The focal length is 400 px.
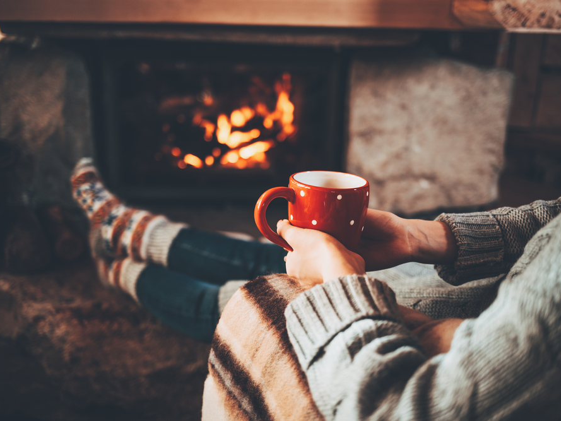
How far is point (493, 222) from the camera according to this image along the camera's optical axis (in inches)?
25.3

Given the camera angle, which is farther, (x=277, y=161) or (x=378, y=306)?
(x=277, y=161)

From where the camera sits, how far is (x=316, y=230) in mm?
547

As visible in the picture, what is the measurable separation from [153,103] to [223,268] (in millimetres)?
893

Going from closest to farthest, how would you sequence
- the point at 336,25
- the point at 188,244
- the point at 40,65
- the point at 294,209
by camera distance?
the point at 294,209
the point at 188,244
the point at 336,25
the point at 40,65

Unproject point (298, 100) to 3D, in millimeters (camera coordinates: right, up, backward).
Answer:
(71, 437, -1596)

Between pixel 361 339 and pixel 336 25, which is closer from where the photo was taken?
pixel 361 339

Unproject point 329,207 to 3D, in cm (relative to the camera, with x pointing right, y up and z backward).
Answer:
(6, 0, -52)

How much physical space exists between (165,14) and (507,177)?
7.20 feet

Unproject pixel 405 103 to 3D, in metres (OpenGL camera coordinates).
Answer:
(0.46, 0.39, -1.47)

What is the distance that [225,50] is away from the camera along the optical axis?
1.47 meters

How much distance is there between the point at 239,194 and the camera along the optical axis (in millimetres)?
1631

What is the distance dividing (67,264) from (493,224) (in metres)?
1.22

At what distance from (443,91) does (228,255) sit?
100cm

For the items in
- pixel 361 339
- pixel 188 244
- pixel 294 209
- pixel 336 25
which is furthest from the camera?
pixel 336 25

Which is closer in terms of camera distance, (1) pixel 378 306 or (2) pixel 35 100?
(1) pixel 378 306

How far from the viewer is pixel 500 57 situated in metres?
2.33

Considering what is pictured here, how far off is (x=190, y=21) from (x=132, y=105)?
0.52m

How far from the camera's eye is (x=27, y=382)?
103 cm

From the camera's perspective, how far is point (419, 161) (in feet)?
4.96

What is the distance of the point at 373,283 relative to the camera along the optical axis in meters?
0.44

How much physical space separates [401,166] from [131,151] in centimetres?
107

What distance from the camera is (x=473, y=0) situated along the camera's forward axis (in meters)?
1.17
